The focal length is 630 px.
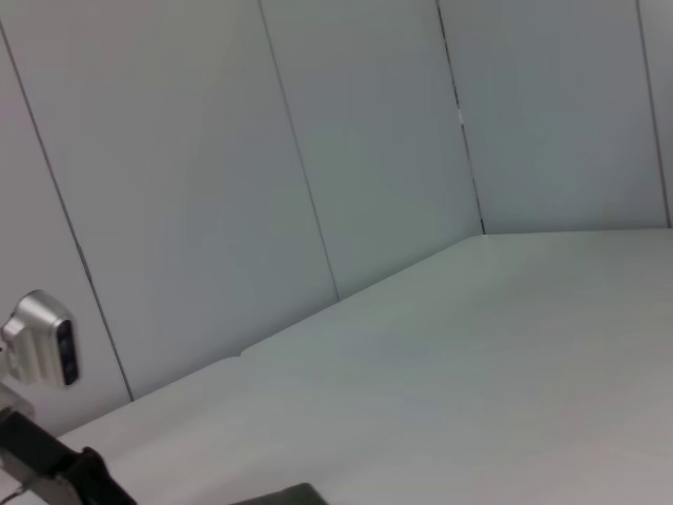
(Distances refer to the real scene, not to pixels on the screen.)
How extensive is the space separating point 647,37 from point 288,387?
701mm

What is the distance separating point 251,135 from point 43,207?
31.7 cm

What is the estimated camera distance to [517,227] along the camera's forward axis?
1215 millimetres

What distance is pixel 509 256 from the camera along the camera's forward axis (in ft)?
3.54

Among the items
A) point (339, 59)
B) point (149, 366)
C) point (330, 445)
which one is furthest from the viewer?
point (339, 59)

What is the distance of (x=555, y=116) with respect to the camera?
107.3 cm

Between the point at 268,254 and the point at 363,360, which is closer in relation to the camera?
the point at 363,360

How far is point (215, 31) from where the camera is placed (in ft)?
3.10

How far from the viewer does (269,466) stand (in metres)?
0.60

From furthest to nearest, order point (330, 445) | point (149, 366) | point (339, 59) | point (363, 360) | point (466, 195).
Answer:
point (466, 195)
point (339, 59)
point (149, 366)
point (363, 360)
point (330, 445)

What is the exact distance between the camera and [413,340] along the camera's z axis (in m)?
0.82

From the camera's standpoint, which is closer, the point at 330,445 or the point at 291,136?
the point at 330,445

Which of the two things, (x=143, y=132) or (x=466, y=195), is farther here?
(x=466, y=195)

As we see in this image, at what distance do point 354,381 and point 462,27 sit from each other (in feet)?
2.39

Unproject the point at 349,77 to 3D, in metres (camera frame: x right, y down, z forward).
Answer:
(0.012, -0.301, 1.084)

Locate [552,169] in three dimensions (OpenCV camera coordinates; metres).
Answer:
(0.365, -0.147, 1.114)

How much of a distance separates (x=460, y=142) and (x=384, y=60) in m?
0.23

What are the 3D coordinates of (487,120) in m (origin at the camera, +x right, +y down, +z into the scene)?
(0.268, -0.248, 1.185)

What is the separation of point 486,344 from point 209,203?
46.3cm

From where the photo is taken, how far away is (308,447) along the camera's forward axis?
0.61m

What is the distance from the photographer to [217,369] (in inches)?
36.38

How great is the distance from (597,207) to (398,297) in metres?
0.37

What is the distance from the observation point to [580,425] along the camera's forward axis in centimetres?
52.4
